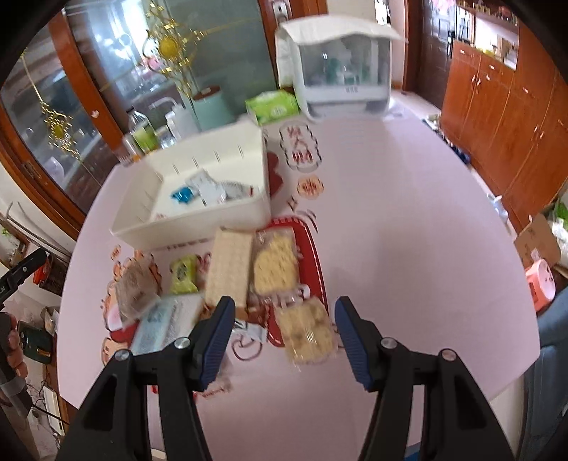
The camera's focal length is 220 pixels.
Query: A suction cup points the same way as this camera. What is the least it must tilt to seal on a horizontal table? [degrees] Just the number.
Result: 35
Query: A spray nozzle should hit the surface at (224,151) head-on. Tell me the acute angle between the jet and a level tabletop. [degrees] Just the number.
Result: 5
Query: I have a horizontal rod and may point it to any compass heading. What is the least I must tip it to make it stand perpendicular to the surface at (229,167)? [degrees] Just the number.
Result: 88
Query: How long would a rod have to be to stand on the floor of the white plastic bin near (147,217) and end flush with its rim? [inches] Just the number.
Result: 3
